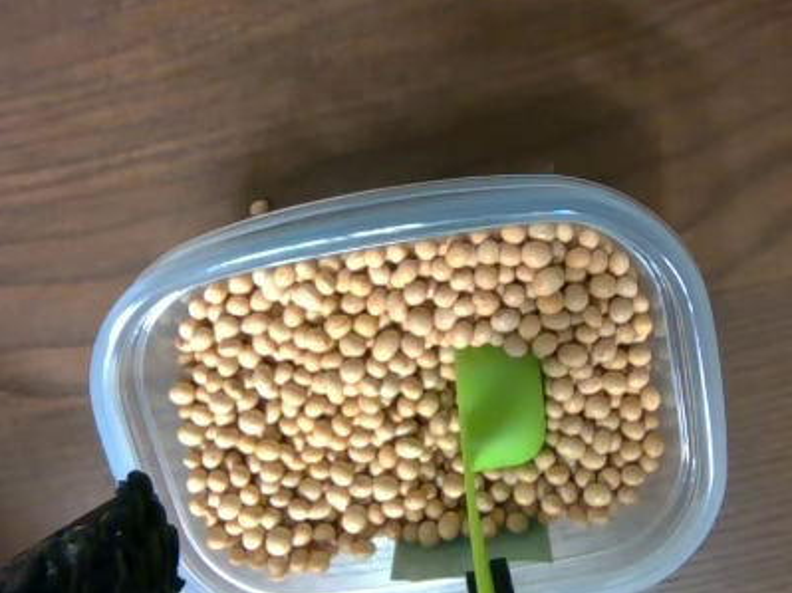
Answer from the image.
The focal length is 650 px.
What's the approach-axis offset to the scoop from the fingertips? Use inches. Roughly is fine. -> 3
